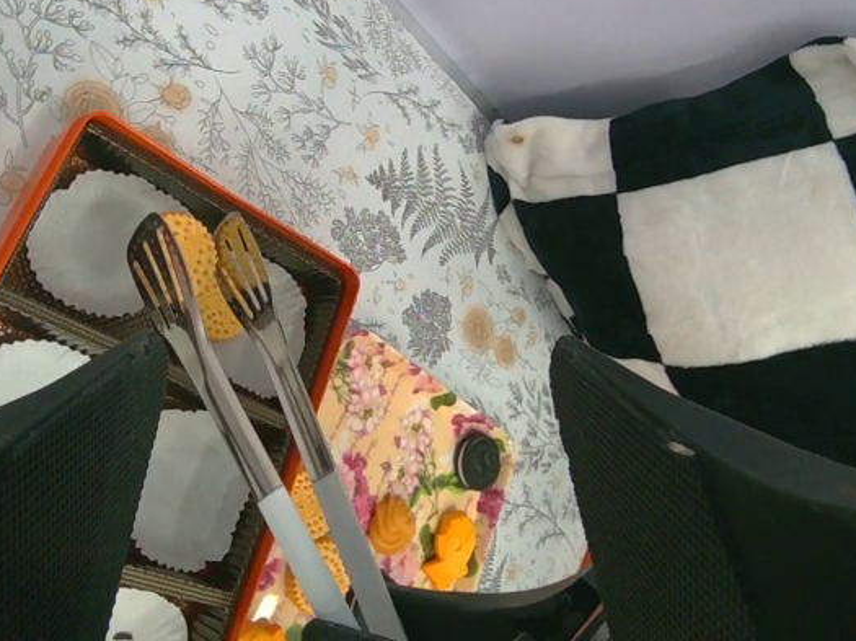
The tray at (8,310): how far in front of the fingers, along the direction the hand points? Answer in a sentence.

Along where the gripper points, the separation between its tips and the tray at (8,310) is 13.2 cm.

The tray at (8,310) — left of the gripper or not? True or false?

True.

